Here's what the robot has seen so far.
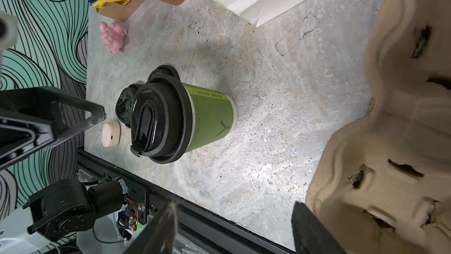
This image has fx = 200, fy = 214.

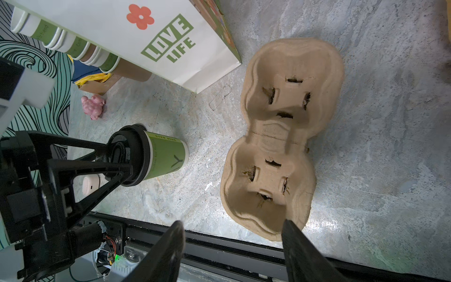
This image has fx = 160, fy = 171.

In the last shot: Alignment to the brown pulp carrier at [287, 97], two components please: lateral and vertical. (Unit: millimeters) Right: 79 mm; up: 37 mm.
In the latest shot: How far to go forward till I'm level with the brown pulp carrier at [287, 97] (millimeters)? 155 mm.
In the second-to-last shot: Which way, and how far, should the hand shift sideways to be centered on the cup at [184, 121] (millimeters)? Left: 44 mm.
